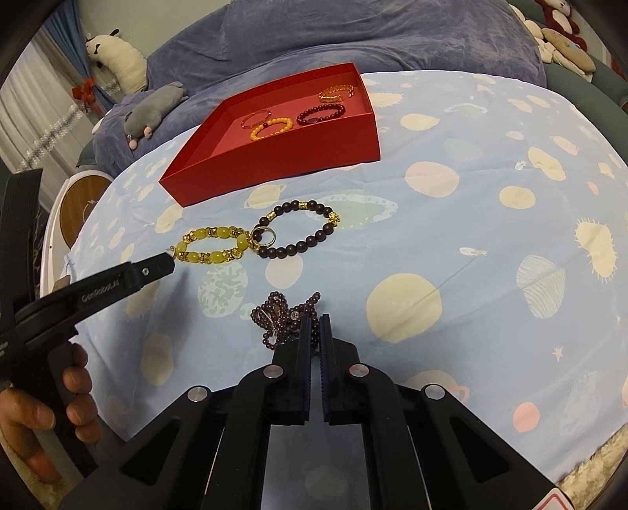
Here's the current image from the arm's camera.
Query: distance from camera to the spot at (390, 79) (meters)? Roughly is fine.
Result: Approximately 0.32 meters.
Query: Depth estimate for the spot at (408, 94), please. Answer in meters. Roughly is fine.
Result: Approximately 0.27 meters.
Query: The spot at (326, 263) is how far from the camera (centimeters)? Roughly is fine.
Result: Approximately 17 centimeters.
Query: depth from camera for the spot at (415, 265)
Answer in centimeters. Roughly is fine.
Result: Approximately 15 centimeters.
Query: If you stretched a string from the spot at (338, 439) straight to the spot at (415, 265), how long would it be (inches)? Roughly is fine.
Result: Approximately 5 inches.
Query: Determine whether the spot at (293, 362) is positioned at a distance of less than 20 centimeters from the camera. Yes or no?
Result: Yes.
